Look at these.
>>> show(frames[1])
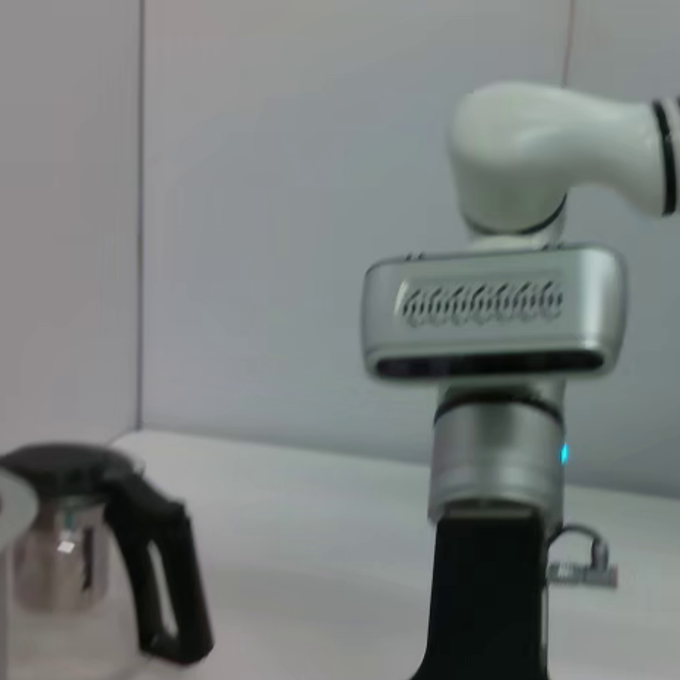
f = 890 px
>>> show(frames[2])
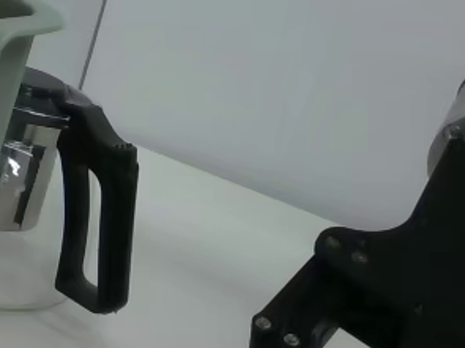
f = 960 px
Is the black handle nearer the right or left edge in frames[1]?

left

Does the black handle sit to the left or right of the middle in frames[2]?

left

